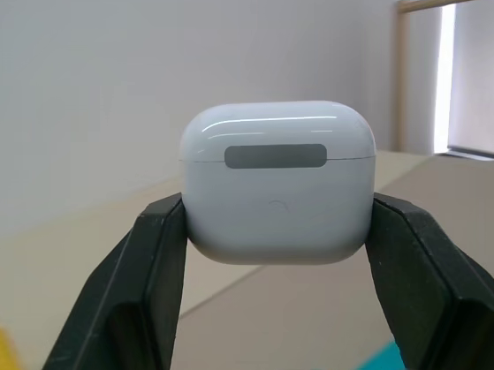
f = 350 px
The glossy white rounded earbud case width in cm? 4.7
